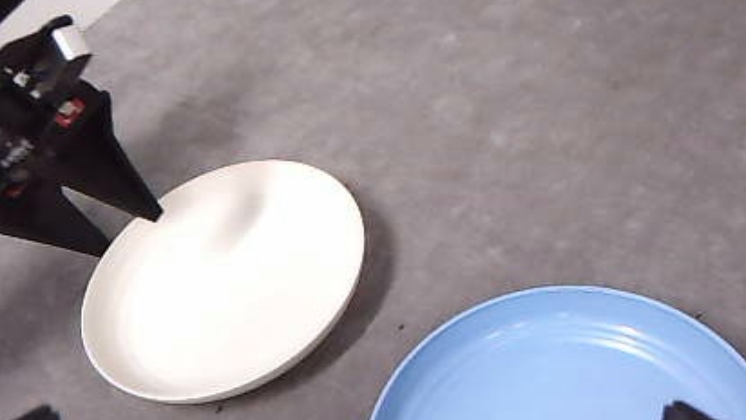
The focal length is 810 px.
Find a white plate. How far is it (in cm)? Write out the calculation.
Location: (210, 299)
Edges: (108, 377), (345, 187)
Apparent size = sqrt((345 - 108)^2 + (377 - 187)^2) = 304 px
Physical size: about 19.7 cm
Depth = focal length * physical size / apparent size = 810 * 19.7 / 304 = 52.5 cm
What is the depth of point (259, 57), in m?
0.744
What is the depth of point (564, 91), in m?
0.594
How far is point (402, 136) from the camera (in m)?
0.614
